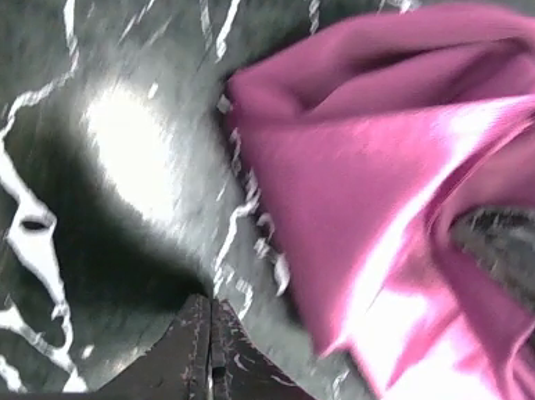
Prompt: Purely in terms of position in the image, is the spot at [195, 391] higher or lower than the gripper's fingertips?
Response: The spot at [195, 391] is lower in the image.

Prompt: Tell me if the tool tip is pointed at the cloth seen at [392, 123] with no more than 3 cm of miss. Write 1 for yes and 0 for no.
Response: 0

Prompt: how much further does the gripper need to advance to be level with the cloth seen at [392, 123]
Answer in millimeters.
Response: It's 18 mm.

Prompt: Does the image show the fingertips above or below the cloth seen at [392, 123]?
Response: In the image, the fingertips are below the cloth seen at [392, 123].

